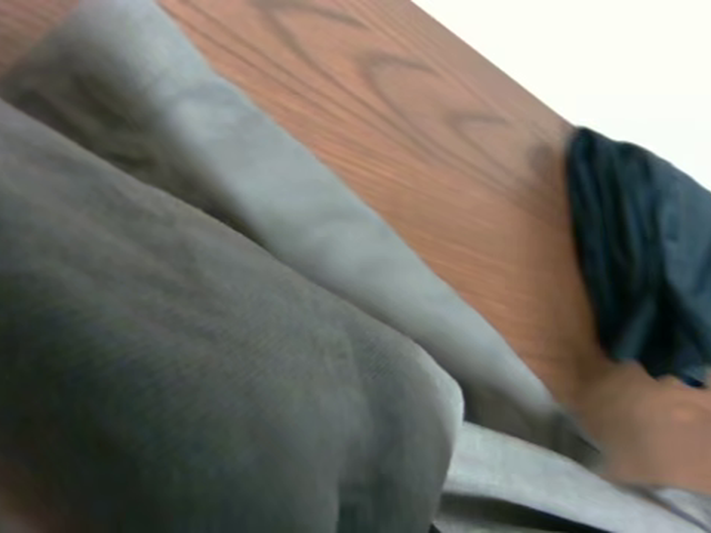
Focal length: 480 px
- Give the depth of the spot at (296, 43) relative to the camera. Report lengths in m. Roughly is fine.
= 0.33
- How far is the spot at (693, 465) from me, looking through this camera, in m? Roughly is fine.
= 0.63
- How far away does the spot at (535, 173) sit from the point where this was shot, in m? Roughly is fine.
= 0.52
